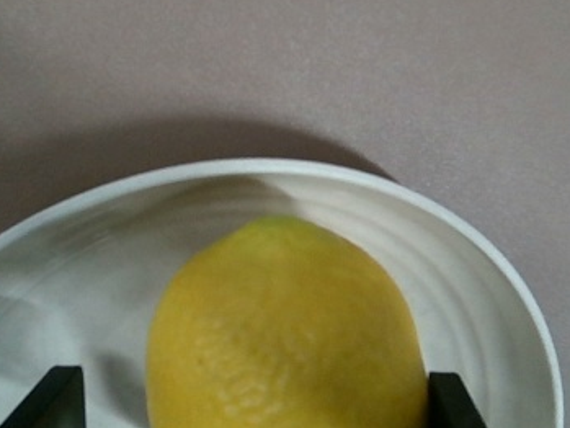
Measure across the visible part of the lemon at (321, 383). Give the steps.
Real span ≈ 6.1 cm
Endpoints: (146, 383), (427, 383)
Span in pixels = 427 − 146 = 281 px
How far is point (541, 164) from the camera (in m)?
0.197
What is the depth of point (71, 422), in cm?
14.5
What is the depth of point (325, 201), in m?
0.161
